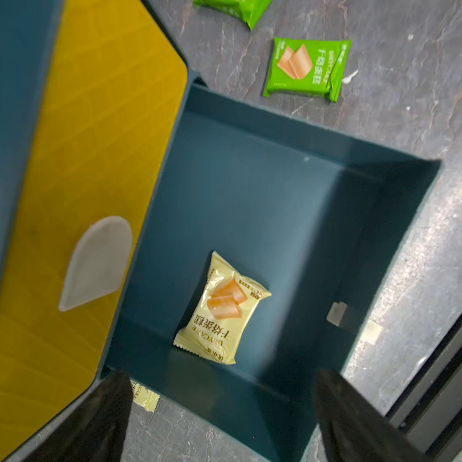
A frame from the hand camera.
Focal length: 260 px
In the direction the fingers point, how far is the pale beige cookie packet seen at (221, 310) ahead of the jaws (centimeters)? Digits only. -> 9
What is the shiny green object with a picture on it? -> It is a wrapped snack packet.
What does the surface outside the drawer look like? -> Grey, marble-like with veins
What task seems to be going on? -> The gripper seems to be putting snack packets into a drawer or taking them out.
